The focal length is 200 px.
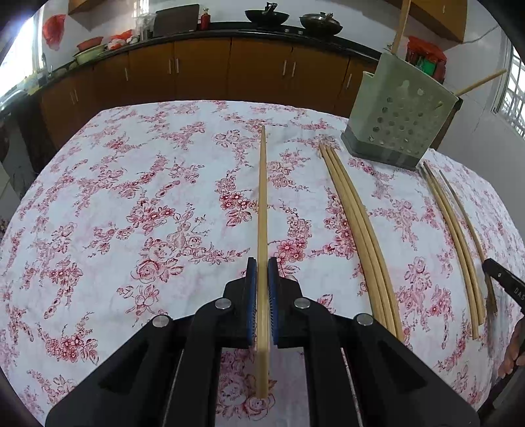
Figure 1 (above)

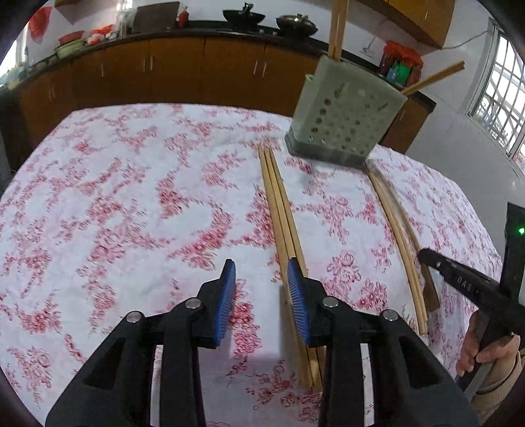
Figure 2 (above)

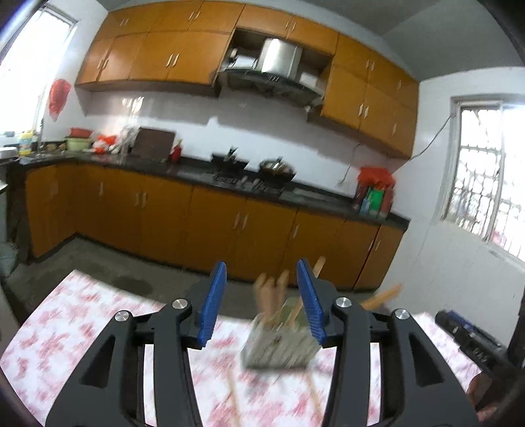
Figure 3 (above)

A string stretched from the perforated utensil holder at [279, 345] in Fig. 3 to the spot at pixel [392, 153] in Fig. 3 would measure two thousand two hundred eight millimetres.
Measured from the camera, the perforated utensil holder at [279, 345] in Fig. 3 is two hundred seventy-nine millimetres away.
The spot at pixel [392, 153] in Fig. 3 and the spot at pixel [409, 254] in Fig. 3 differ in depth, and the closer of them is the spot at pixel [409, 254] in Fig. 3.
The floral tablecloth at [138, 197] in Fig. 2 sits one hundred seventy-two millimetres from the camera.
